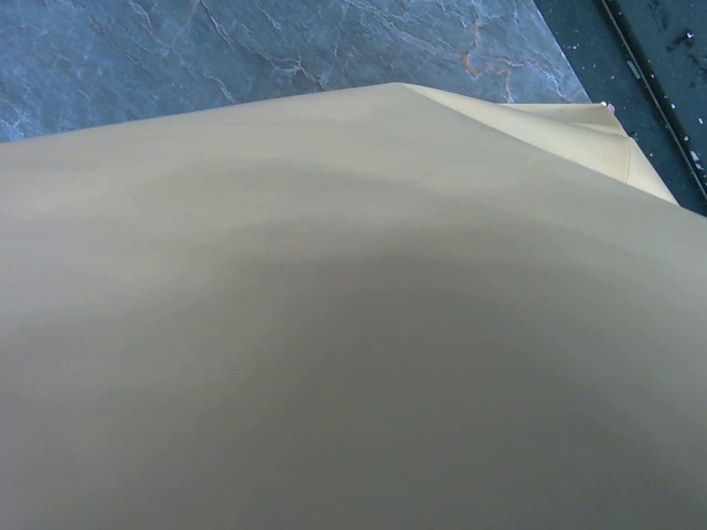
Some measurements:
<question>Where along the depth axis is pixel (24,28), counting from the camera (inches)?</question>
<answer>~11.4 in</answer>
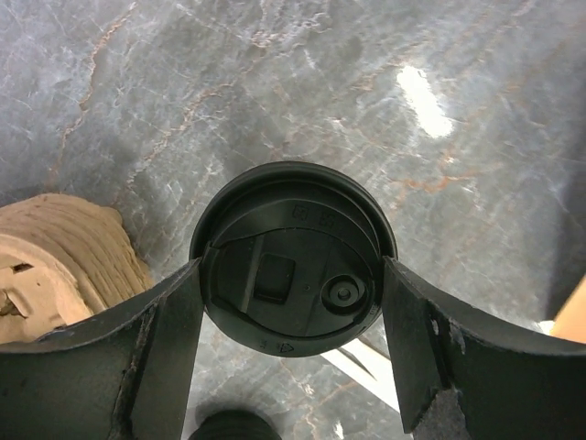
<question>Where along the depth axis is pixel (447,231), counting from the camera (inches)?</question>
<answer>~10.1 in</answer>
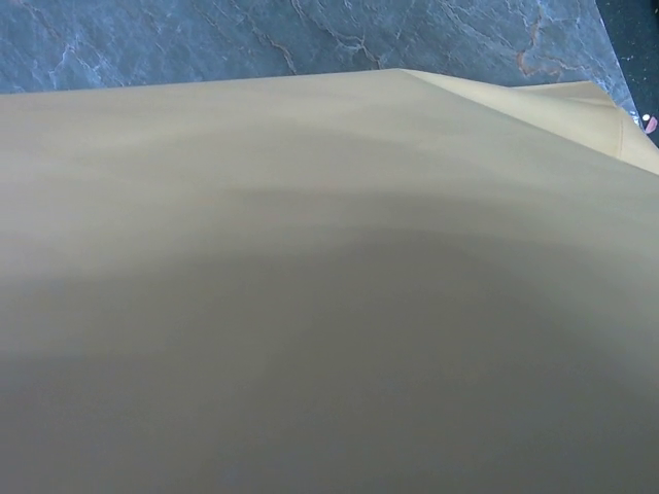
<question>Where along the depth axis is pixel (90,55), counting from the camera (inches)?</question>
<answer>~13.6 in</answer>
